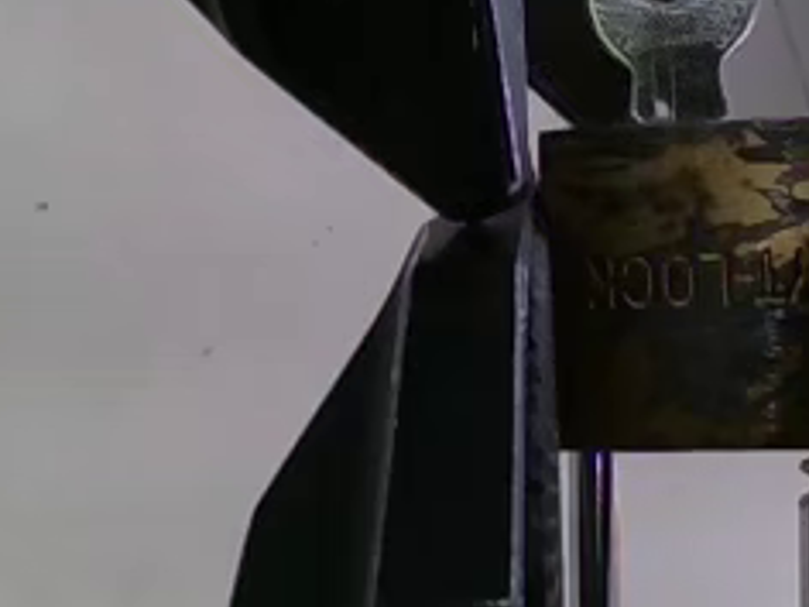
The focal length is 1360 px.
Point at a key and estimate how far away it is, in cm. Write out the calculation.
Position in the image: (663, 12)
Edges: (591, 12), (755, 12)
Span in the image = 755 - 591 = 164 px
True span: about 1.2 cm
Depth = focal length * true span / span in the image = 1360 * 1.2 / 164 = 10.0 cm
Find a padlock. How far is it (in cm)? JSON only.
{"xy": [704, 282], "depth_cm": 9.3}
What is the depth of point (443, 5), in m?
0.091
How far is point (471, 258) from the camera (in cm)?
8.3
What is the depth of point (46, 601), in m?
0.178
